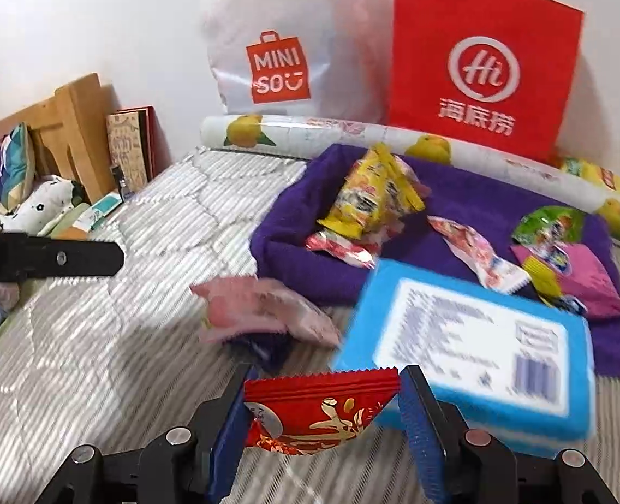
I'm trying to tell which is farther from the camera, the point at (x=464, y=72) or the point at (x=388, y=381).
the point at (x=464, y=72)

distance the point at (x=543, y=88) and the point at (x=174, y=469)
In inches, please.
17.9 in

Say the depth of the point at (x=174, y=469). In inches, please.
2.3 in

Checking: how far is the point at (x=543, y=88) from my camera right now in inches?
11.5 in

